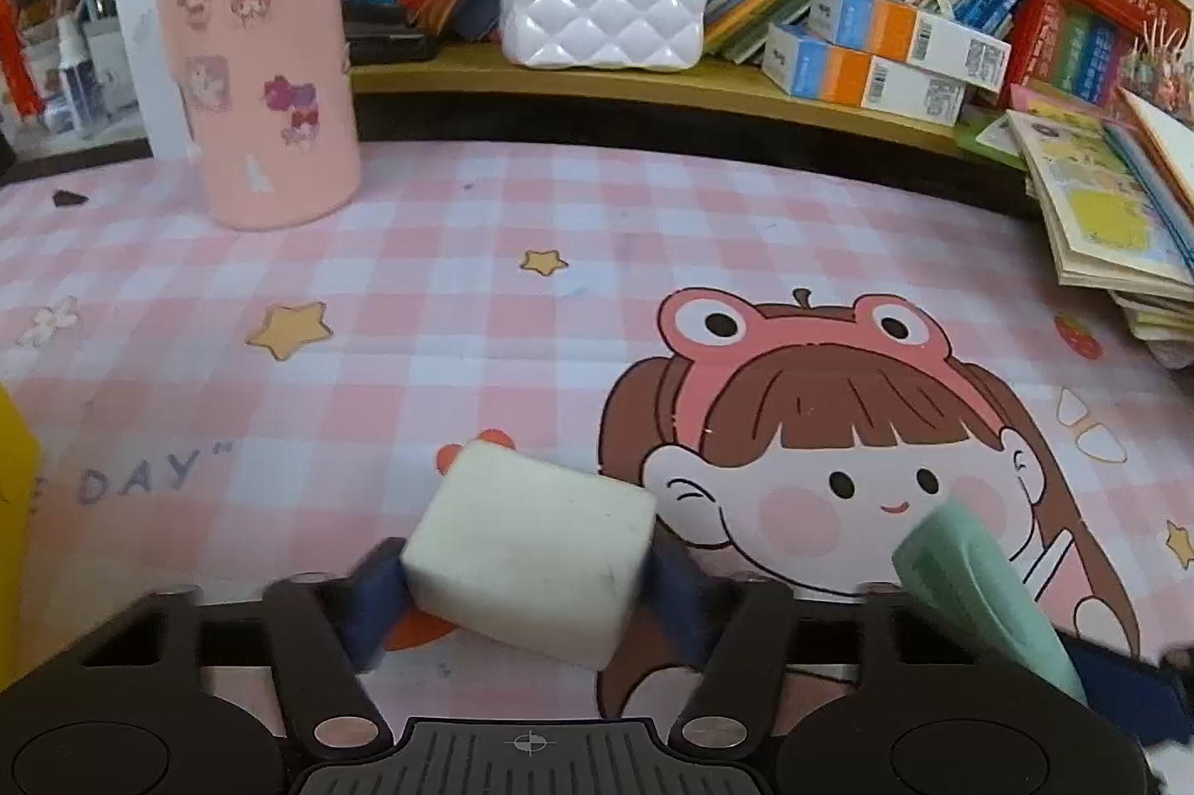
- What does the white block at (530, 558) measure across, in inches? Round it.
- Approximately 2 inches.
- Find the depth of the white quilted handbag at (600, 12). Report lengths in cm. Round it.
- Approximately 32 centimetres.
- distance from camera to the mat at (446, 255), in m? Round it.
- Approximately 0.27 metres.
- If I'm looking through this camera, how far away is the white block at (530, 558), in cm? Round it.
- Approximately 13 centimetres.
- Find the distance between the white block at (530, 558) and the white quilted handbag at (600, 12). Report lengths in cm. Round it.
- Approximately 32 centimetres.
